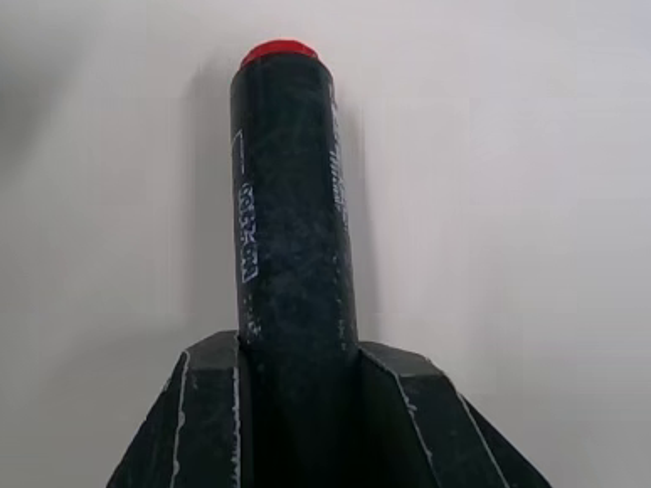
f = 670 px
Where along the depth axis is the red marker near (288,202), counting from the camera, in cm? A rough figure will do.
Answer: approximately 10 centimeters
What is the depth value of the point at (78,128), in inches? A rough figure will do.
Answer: approximately 5 inches
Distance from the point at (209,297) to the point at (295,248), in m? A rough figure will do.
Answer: approximately 0.03 meters
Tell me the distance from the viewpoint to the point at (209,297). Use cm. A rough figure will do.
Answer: approximately 12 centimeters
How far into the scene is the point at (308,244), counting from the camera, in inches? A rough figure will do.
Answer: approximately 4 inches
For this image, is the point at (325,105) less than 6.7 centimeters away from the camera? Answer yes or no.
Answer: no
